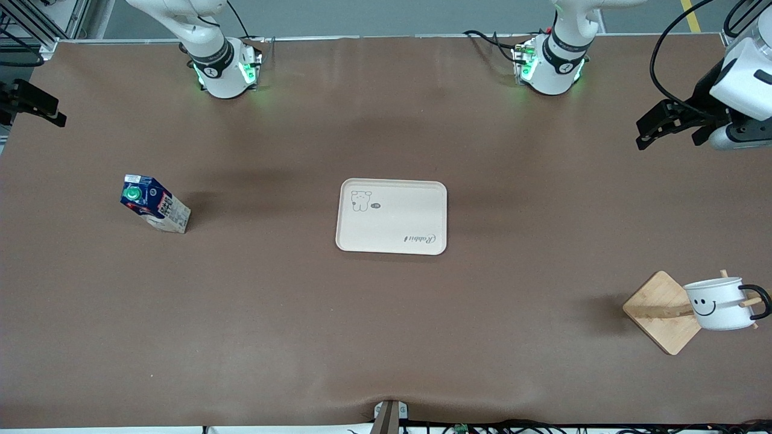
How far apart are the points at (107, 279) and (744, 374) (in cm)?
164.8
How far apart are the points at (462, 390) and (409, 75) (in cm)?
94.3
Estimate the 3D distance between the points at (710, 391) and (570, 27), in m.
0.965
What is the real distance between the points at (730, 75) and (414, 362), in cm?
82.0
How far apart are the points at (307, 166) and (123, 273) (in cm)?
58.5
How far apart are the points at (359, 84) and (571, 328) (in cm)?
94.7
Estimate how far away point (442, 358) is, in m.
0.996
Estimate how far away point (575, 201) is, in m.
1.143
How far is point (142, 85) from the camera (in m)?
1.311
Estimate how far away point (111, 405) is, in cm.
97.3
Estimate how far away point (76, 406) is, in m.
0.970
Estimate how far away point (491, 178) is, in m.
1.175
